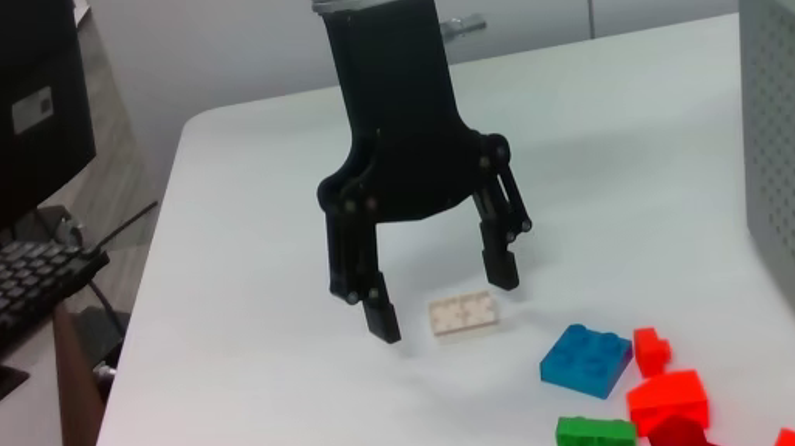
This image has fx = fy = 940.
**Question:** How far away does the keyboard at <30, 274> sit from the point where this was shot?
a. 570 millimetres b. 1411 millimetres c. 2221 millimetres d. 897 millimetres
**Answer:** d. 897 millimetres

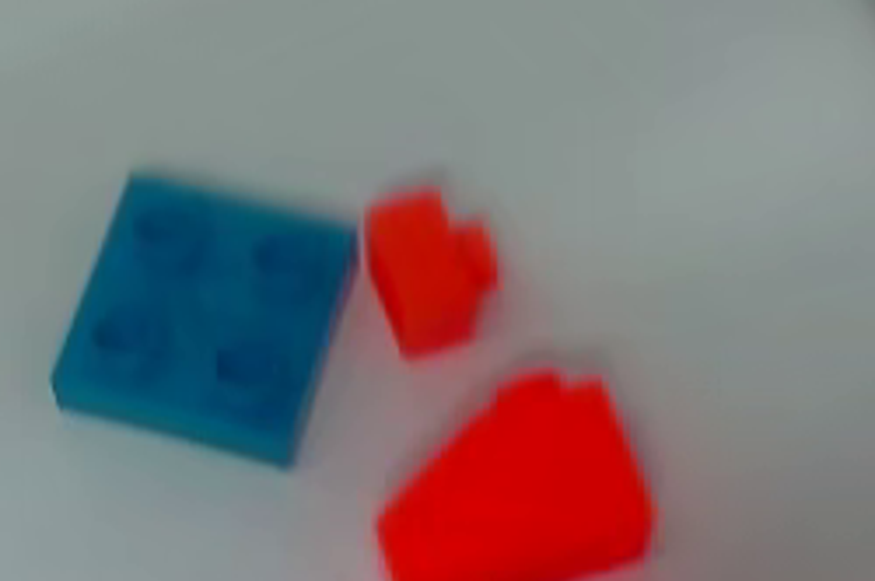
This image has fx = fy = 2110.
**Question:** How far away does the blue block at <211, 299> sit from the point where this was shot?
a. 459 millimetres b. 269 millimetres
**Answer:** b. 269 millimetres

